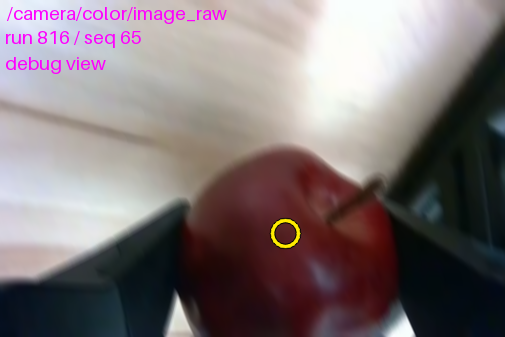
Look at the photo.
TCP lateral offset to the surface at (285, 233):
5 millimetres left
